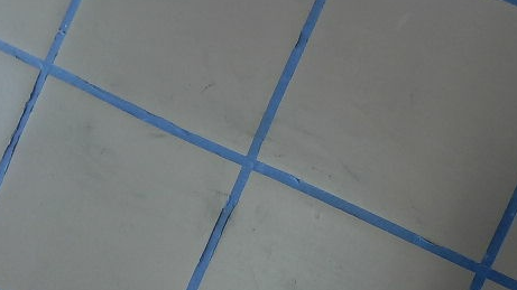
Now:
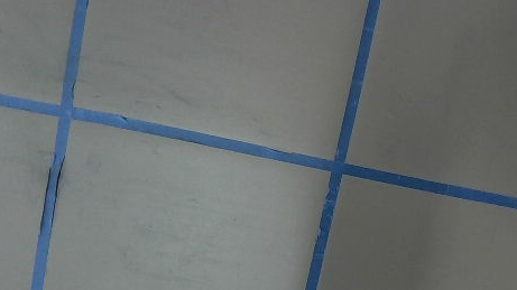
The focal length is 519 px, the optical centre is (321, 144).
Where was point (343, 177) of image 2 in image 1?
[486, 281]
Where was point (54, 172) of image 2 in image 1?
[225, 213]
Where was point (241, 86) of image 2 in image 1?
[408, 175]
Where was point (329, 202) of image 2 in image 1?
out of view
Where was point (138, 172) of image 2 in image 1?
[297, 231]
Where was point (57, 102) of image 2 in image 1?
[244, 153]
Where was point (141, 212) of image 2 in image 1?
[291, 267]
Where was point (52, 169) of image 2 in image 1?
[224, 209]
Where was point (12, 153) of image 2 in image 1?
[195, 188]
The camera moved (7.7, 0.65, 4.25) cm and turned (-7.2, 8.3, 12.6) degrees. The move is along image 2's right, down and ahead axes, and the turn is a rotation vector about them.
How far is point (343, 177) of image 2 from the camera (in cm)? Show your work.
Match in image 1: (486, 281)
Lens distortion: small
With the camera's turn undone = (486, 281) rotated by (7.2, -8.3, -12.6) degrees = (422, 181)
Shift in x = 422 − 343 = 79 px
Pixels from centre = 422 − 321 = 101 px
Depth = (focal length × move right − pixels from centre × move ahead) / shift = (519 × 7.7 − 101 × 4.25) / 79 = (3996.3 − 429.25) / 79 = 3567.05 / 79 = 45.2 cm
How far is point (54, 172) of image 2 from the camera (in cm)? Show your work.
Match in image 1: (225, 213)
Lens distortion: small
With the camera's turn undone = (225, 213) rotated by (7.2, -8.3, -12.6) degrees = (158, 177)
Shift in x = 158 − 54 = 104 px
Pixels from centre = 158 − 321 = -163 px
Depth = (focal length × move right − pixels from centre × move ahead) / shift = (519 × 7.7 − (-163) × 4.25) / 104 = (3996.3 − (-692.75)) / 104 = 4689.05 / 104 = 45.1 cm
